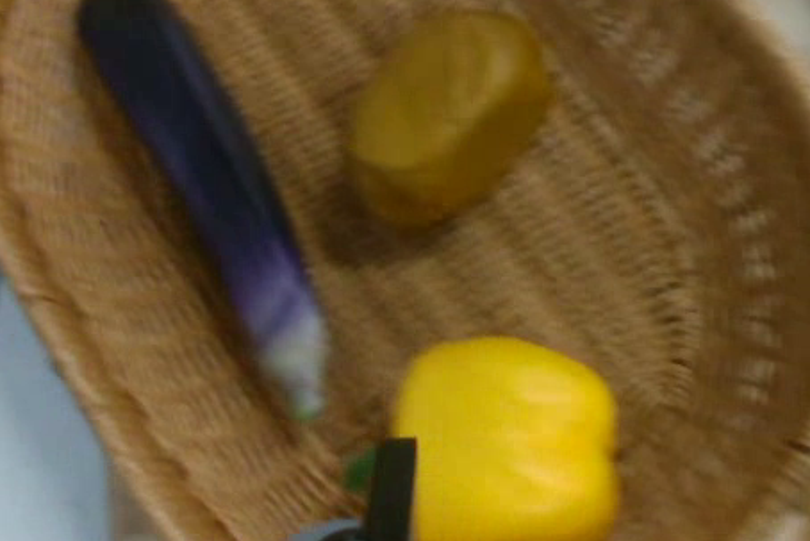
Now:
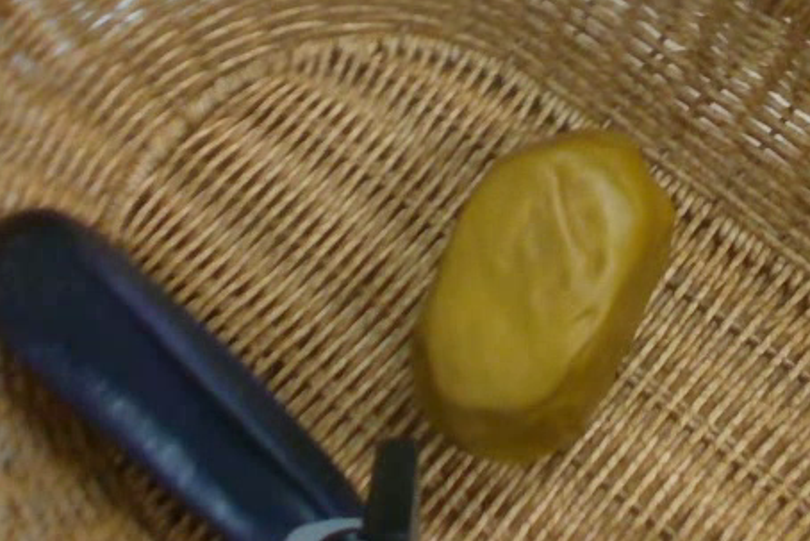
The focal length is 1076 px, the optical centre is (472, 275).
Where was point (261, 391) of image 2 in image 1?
[249, 143]
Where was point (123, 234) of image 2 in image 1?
[192, 17]
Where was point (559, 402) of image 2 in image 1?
[424, 178]
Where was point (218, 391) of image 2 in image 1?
[215, 123]
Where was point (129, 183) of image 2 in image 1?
out of view
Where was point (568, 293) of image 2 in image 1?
[449, 109]
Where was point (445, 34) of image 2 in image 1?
out of view
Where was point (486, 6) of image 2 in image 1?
out of view
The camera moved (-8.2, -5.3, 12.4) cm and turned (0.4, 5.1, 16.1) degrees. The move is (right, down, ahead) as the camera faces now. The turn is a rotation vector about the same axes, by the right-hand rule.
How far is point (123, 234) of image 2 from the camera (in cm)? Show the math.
In image 1: (192, 17)
Lens distortion: small
With the camera's turn undone = (192, 17) rotated by (-0.4, -5.1, -16.1) degrees = (27, 121)
Disparity in y = 121 − 234 = -113 px
Pixels from centre = 121 − 275 = -154 px
Depth = (focal length × move down − pixels from centre × move ahead) / disparity = (1076 × (-5.3) − (-154) × 12.4) / (-113) = (-5702.8 − (-1909.6)) / (-113) = -3793.2 / (-113) = 33.6 cm
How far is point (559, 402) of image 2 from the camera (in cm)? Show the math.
In image 1: (424, 178)
Lens distortion: small
With the camera's turn undone = (424, 178) rotated by (-0.4, -5.1, -16.1) degrees = (304, 215)
Disparity in x = 304 − 559 = -255 px
Pixels from centre = 304 − 472 = -168 px
Depth = (focal length × move right − pixels from centre × move ahead) / disparity = (1076 × (-8.2) − (-168) × 12.4) / (-255) = (-8823.2 − (-2083.2)) / (-255) = -6740 / (-255) = 26.4 cm
